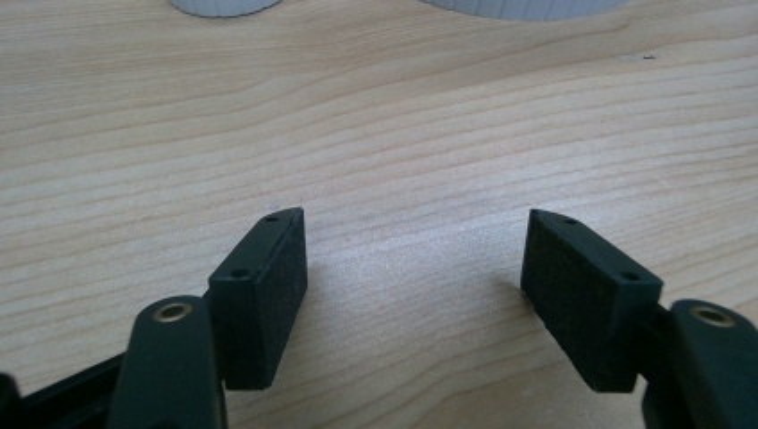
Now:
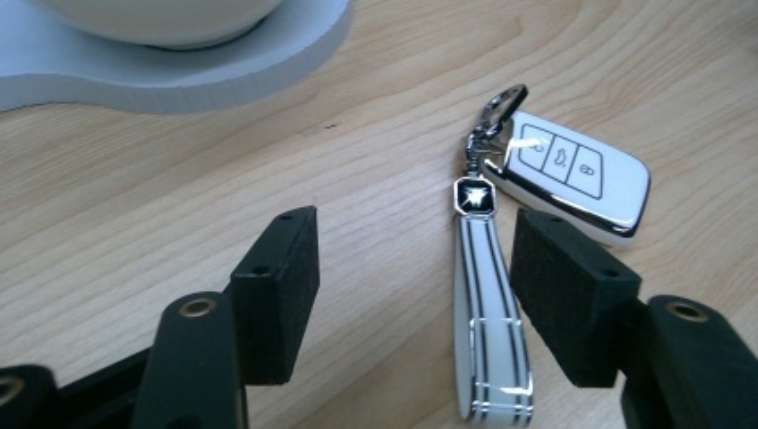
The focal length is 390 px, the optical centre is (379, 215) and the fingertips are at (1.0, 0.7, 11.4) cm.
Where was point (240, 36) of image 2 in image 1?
out of view
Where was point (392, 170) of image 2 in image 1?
[727, 113]
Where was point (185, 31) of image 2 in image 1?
out of view
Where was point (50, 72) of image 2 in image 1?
out of view
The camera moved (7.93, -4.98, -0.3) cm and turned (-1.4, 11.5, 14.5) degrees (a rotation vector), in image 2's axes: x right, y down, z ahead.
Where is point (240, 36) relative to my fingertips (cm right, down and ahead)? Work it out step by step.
Match in image 1: out of view, so can't triangulate
Depth ≈ 18.2 cm
Right of the camera = (x − centre x) × depth ÷ focal length = (240 − 379) × 18.2 ÷ 390 = -6.5 cm
Down from the camera = (y − centre y) × depth ÷ focal length = (36 − 215) × 18.2 ÷ 390 = -8.4 cm
Offset = (right, down, depth) − fingertips = (-6.5, -8.4, 18.2) − (1.0, 0.7, 11.4) = (-7.5, -9.1, 6.8) cm
If I closed now, would that point be between the fingertips? no
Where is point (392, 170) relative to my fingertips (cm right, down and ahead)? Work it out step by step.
Match in image 1: (727, 113)
Lens distortion: small
Corrected for the turn = (727, 113) rotated by (1.4, -11.5, -14.5) degrees = (578, 52)
Shift in x = 578 − 392 = 186 px
Pixels from centre = 578 − 379 = 199 px
Depth = (focal length × move right − pixels from centre × move ahead) ÷ shift = (390 × 7.93 − 199 × (-0.3)) ÷ 186 = (3092.7 − (-59.7)) ÷ 186 = 3152.4 ÷ 186 = 16.9 cm
Right of the camera = (x − centre x) × depth ÷ focal length = (392 − 379) × 16.9 ÷ 390 = 0.6 cm
Down from the camera = (y − centre y) × depth ÷ focal length = (170 − 215) × 16.9 ÷ 390 = -1.9 cm
Offset = (right, down, depth) − fingertips = (0.6, -1.9, 16.9) − (1.0, 0.7, 11.4) = (-0.4, -2.6, 5.5) cm
If I closed now, would that point be between the fingertips? no
